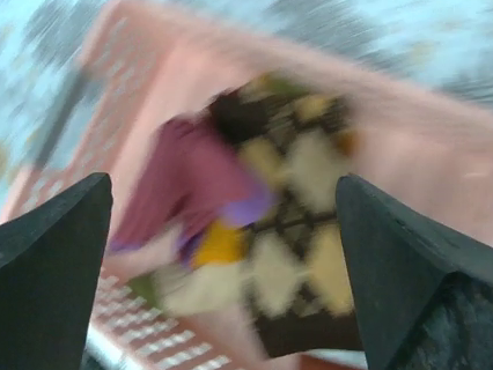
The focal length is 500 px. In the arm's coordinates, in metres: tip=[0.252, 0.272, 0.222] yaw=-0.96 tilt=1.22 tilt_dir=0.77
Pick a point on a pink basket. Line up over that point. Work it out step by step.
Pink basket: at (443, 154)
Spot straight below the gripper: (354, 240)
Offset right in the image ≈ 0.062 m
Offset up in the image ≈ 0.052 m
Image right, in the arm's axes = (cos(yaw), sin(yaw)) = (cos(-0.96), sin(-0.96)) = (0.574, -0.819)
Image up, in the arm's axes = (-sin(yaw), cos(yaw)) = (0.819, 0.574)
Move = offset right * image right + offset up * image up = 0.062 * (0.574, -0.819) + 0.052 * (0.819, 0.574) = (0.078, -0.021) m
Goal = tip + move = (0.252, 0.272) + (0.078, -0.021) = (0.330, 0.251) m
Length of the move = sqrt(0.078^2 + (-0.021)^2) = 0.081 m
Lined up before the move (within 0.02 m)? 0.081 >= 0.02, so no
